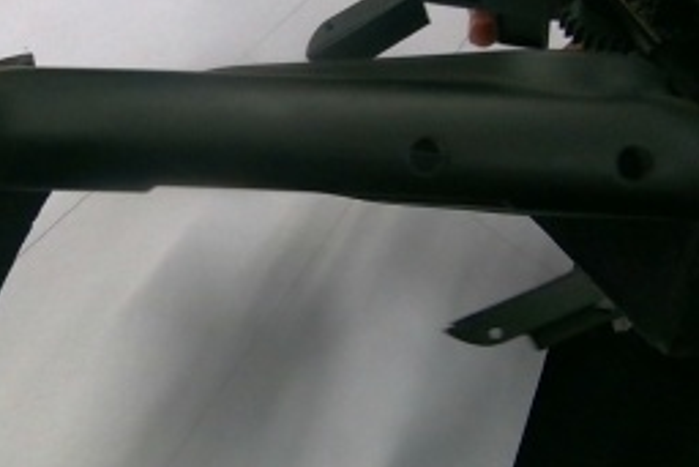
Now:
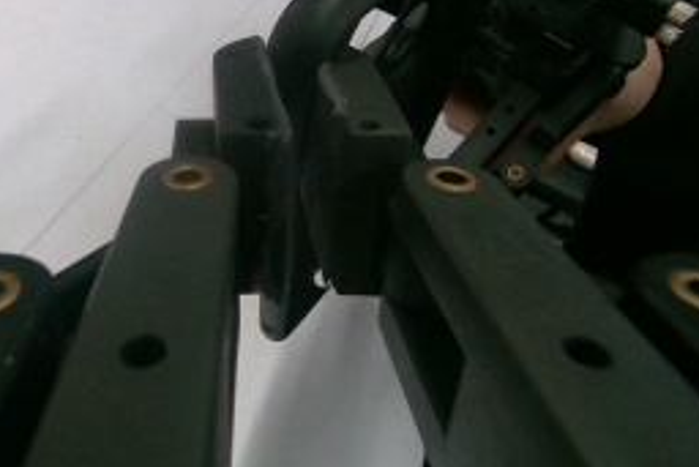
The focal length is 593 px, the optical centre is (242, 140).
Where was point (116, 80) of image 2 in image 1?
[201, 17]
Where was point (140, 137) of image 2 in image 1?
hidden
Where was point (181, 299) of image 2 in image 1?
on the gripper
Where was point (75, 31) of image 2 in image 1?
out of view
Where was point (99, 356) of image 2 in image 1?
on the gripper
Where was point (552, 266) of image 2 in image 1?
on the gripper
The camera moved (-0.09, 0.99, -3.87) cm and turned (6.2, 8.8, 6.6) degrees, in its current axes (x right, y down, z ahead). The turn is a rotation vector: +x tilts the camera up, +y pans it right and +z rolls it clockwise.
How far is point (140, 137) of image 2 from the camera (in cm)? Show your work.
Match in image 1: hidden, so can't triangulate
Depth by eye ≈ 34.3 cm
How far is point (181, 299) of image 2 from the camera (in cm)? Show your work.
Match in image 1: it moves with the camera, so can't triangulate
Depth by eye ≈ 5.9 cm
